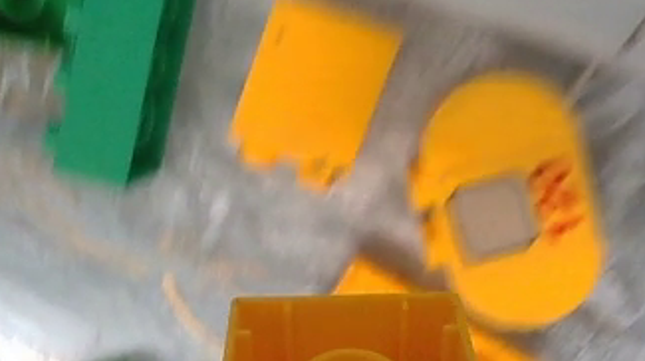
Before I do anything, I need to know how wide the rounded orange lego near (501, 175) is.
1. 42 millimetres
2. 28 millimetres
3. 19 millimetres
1
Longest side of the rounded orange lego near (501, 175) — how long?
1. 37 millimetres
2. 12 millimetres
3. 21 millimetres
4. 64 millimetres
4
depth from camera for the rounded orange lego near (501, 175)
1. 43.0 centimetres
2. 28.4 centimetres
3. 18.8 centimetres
3
